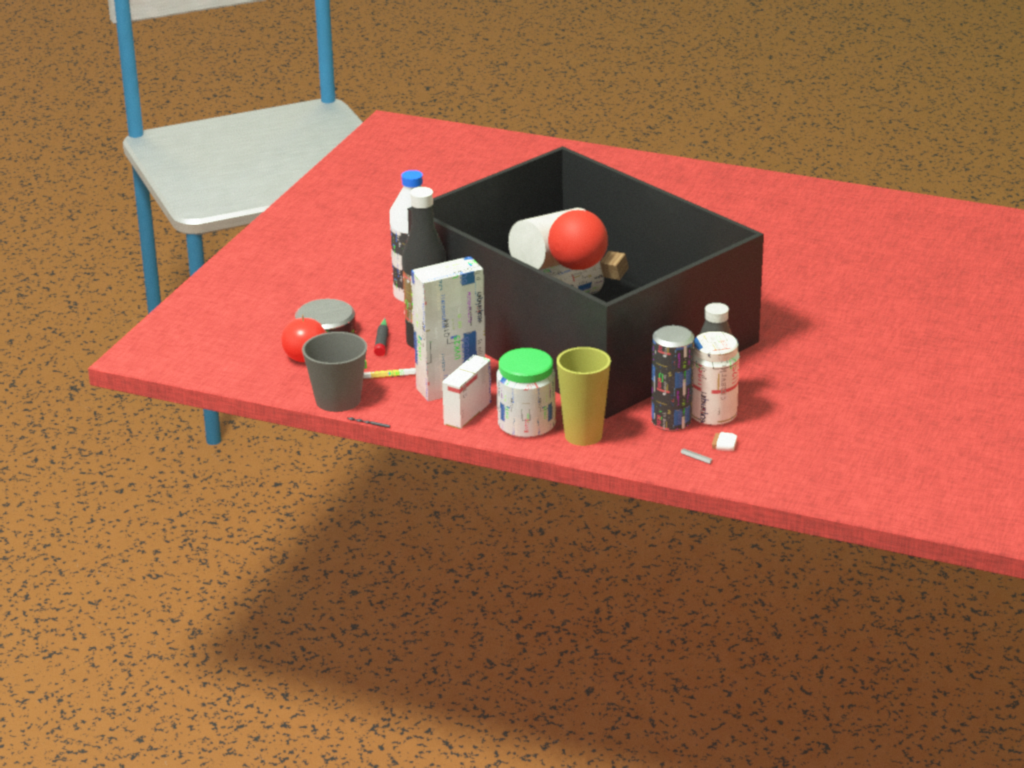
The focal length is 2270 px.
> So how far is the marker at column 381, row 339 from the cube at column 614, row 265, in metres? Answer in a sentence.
That's roughly 0.35 m.
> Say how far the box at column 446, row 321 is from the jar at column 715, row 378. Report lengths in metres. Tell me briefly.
About 0.36 m apart.
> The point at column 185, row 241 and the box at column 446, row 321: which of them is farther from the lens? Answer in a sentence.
The point at column 185, row 241 is further away.
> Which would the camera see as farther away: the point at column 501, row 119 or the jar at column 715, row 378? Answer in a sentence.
The point at column 501, row 119 is deeper.
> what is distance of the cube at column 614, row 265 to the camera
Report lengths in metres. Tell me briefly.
3.25 m.
